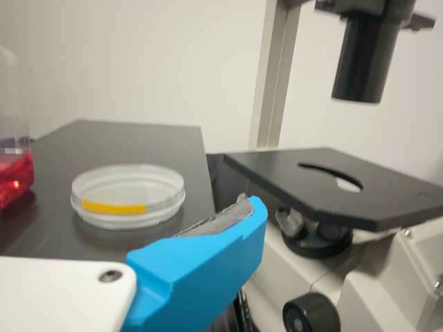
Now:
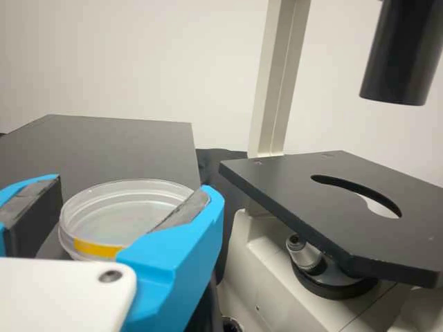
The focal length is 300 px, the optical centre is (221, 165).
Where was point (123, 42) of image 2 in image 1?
[139, 55]
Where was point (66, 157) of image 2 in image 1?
[98, 150]
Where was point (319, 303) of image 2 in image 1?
[302, 262]
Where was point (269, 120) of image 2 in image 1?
[266, 119]
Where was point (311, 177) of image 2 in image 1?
[297, 164]
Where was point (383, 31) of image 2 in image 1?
[347, 47]
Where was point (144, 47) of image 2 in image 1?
[158, 59]
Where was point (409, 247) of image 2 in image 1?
[362, 206]
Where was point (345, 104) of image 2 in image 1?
[345, 111]
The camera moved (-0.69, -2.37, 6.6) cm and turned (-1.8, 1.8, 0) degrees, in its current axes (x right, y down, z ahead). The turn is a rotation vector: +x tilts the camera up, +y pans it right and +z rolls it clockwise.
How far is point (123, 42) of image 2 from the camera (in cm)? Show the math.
Match in image 1: (139, 55)
Lens distortion: small
Corrected for the turn = (139, 55) rotated by (1.8, -1.8, 0) degrees = (128, 43)
Disparity in x = 128 - 123 = 5 px, too small to triangulate
Depth ≈ 87.9 cm
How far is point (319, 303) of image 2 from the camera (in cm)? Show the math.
Match in image 1: (302, 262)
Lens distortion: small
Corrected for the turn = (302, 262) rotated by (1.8, -1.8, 0) degrees = (291, 251)
Disparity in y = 251 - 303 = -52 px
Pixels from centre = 251 - 165 = 86 px
Depth = (focal length * move down - pixels from centre * move ahead) / disparity = (300 * (-2.37) - 86 * 6.6) / (-52) = (-711 - 567.6) / (-52) = -1278.6 / (-52) = 24.6 cm
